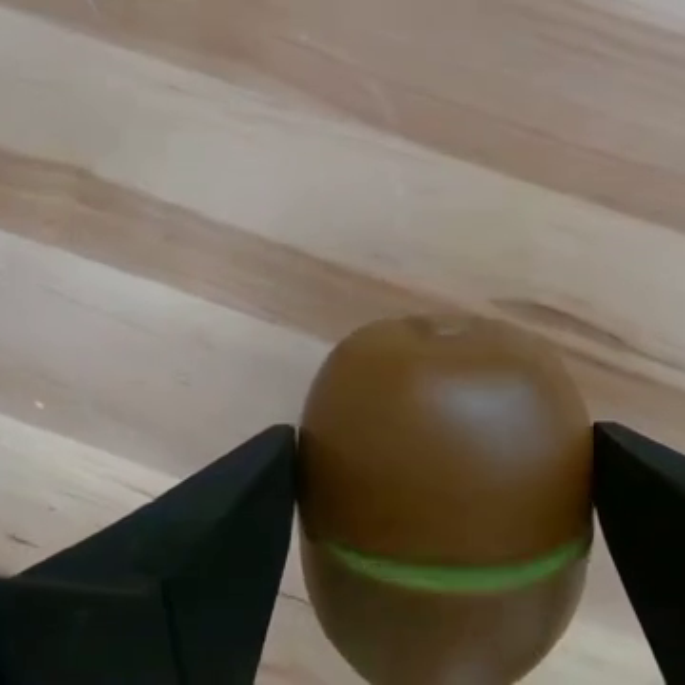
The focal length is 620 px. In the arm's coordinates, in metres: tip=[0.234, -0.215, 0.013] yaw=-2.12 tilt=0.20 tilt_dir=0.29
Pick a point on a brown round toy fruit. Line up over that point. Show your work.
Brown round toy fruit: pixel (446, 427)
Going straight down, the gripper lands at: (451, 448)
Error right in the image ≈ 0.000 m
Error up in the image ≈ 0.013 m
Image right, in the arm's axes = (cos(yaw), sin(yaw)) = (cos(-2.12), sin(-2.12)) = (-0.522, -0.853)
Image up, in the arm's axes = (-sin(yaw), cos(yaw)) = (0.853, -0.522)
Move = error right × image right + error up × image up = 0.000 × (-0.522, -0.853) + 0.013 × (0.853, -0.522) = (0.011, -0.007) m
Target = tip + move = (0.234, -0.215) + (0.011, -0.007) = (0.245, -0.222) m
Distance to move = √(0.011² + (-0.007)²) = 0.013 m
Lined up before the move (within 0.02 m)? 0.013 < 0.02, so yes
